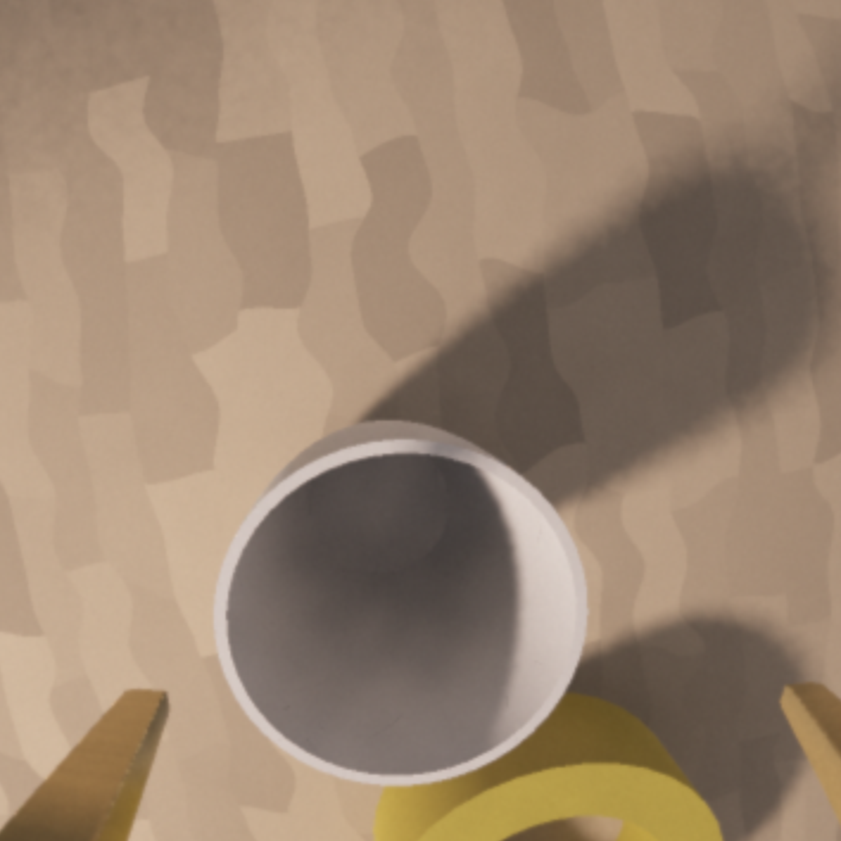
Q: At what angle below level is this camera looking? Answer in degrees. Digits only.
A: 81
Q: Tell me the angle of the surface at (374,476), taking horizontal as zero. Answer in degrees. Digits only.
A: 0
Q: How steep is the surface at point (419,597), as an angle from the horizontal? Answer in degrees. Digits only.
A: 79
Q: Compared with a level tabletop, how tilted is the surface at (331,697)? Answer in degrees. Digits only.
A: 86
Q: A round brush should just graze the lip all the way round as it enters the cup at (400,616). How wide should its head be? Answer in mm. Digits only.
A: 66
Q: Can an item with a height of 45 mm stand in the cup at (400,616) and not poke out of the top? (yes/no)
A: Yes
